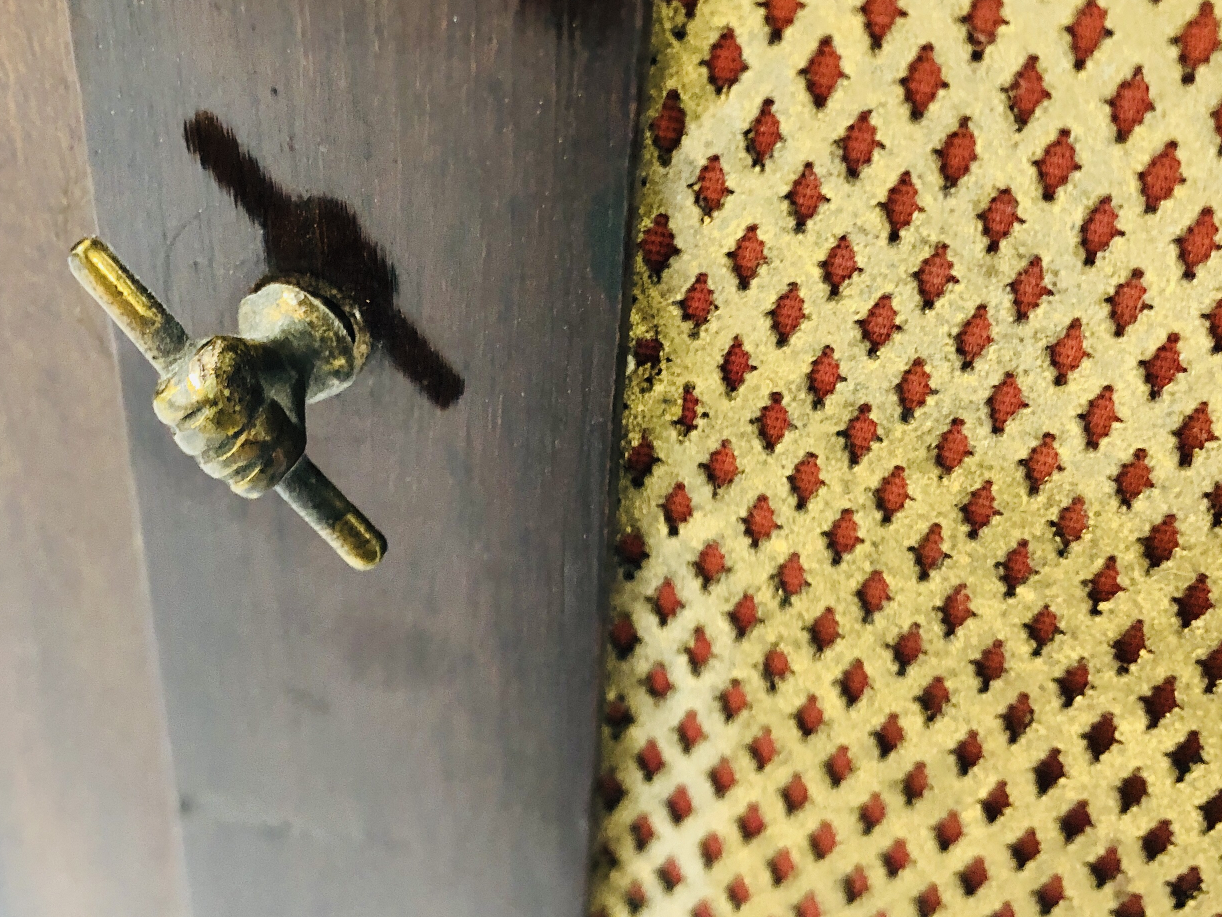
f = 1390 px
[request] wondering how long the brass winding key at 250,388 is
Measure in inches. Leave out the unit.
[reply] 1.7
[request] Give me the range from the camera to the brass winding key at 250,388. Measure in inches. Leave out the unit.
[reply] 5.3
